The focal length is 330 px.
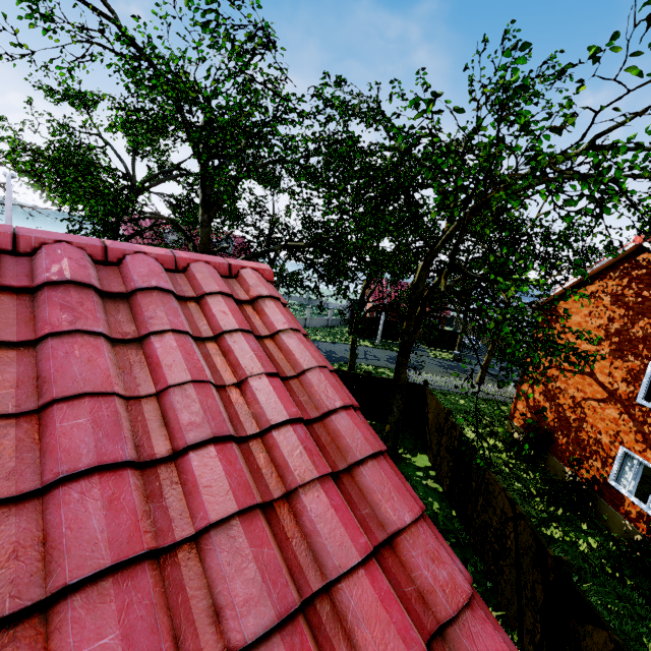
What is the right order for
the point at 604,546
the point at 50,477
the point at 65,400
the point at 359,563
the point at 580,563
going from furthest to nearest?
the point at 604,546 > the point at 580,563 > the point at 359,563 > the point at 65,400 > the point at 50,477

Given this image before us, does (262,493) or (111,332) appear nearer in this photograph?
(262,493)

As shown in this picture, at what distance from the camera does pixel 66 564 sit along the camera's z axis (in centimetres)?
125

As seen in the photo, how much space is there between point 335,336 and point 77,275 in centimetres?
3436

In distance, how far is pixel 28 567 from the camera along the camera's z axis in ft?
4.10

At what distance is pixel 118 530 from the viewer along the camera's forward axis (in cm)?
139

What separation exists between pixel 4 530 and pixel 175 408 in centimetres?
82

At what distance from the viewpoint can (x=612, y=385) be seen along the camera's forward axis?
38.8ft

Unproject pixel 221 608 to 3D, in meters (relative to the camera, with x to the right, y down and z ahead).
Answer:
(-0.45, 1.23, 1.42)

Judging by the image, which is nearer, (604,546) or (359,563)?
(359,563)

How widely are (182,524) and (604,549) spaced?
13895mm

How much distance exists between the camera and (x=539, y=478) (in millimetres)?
13320

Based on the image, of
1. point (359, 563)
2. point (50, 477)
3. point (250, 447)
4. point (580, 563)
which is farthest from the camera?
point (580, 563)

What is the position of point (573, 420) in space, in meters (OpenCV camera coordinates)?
(10.17, 3.91, 13.37)

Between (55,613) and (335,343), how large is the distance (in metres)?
32.5

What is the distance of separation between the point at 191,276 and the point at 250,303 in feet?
2.01

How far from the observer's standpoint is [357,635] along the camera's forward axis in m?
1.59

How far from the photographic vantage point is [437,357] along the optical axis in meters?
34.6

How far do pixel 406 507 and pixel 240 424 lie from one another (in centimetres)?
125

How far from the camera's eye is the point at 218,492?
170cm

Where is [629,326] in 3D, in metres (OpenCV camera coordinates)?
(10.80, 0.02, 11.58)

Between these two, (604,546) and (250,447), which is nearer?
(250,447)

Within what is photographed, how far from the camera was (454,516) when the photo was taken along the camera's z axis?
10.6m
